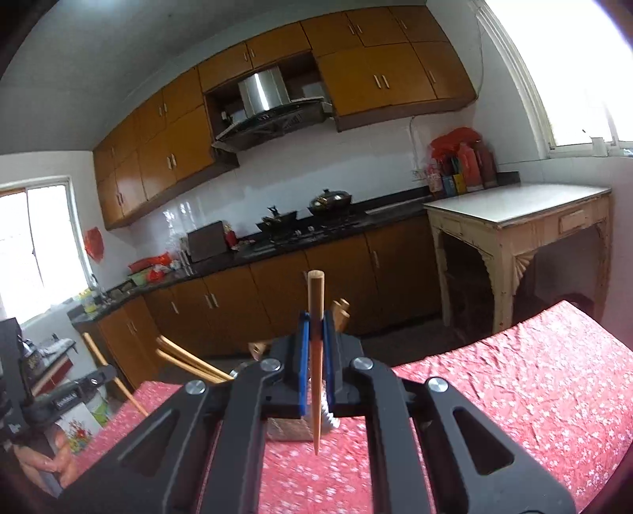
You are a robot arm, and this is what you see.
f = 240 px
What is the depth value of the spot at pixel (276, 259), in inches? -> about 59.1 inches
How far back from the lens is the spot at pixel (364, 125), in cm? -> about 172.9 centimeters
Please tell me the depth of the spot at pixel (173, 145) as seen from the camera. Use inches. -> about 62.0 inches
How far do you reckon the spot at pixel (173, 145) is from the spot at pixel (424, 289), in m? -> about 2.174 meters
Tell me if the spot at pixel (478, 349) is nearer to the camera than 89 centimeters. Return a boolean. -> true
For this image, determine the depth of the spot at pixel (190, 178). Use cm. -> about 167.5 centimeters
